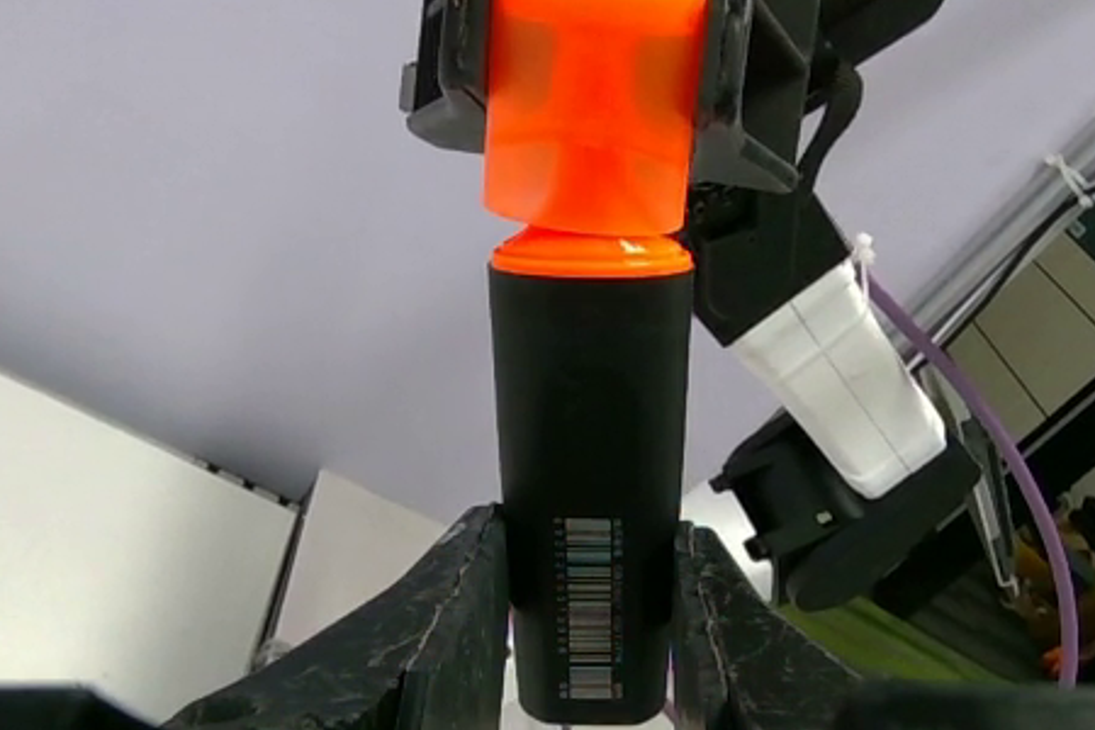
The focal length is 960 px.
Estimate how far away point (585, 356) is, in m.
0.125
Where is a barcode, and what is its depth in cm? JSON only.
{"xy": [590, 570], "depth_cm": 12.3}
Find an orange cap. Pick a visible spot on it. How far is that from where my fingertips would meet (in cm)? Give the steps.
Where the fingertips would meet: pixel (591, 541), depth ~ 14.9 cm
Orange cap: pixel (594, 47), depth ~ 11.4 cm
Ahead = object depth - fingertip depth = 11.4 - 14.9 = -3.5 cm
Right of the fingertips ~ 0.2 cm
Down from the fingertips ~ -6.3 cm
Straight-line distance = sqrt(ahead**2 + right**2 + down**2) = sqrt((-3.5)**2 + 0.2**2 + (-6.3)**2) = 7.2 cm
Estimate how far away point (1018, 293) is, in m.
3.584
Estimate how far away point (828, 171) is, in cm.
66.7
